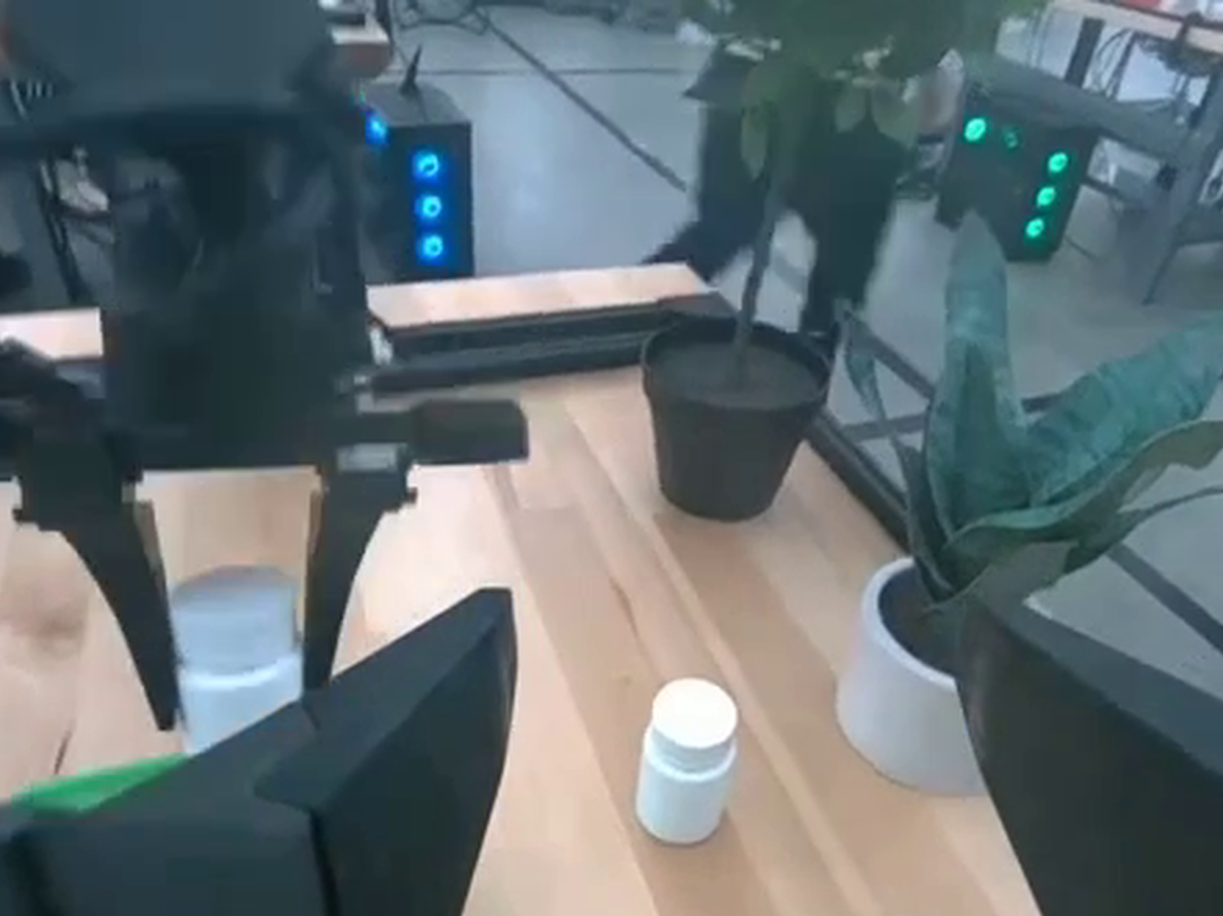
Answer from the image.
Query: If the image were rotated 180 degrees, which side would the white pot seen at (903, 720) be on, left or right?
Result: Left.
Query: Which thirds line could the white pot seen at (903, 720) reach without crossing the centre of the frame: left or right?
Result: Right.
